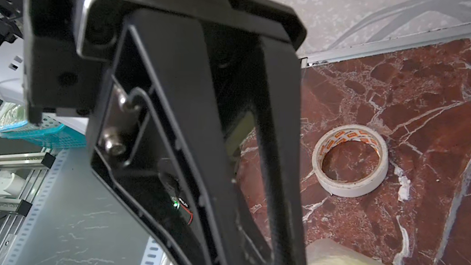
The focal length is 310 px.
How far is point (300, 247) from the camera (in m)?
0.09
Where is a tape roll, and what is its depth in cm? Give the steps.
Position in the image: (348, 133)
Edges: (350, 125), (350, 197)
Size in pixels = 197 - 125 = 72 px
Actual size: about 9.7 cm
Depth = focal length * actual size / size in pixels = 310 * 9.7 / 72 = 41.8 cm
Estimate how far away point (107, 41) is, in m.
0.09
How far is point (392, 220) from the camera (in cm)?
37.1
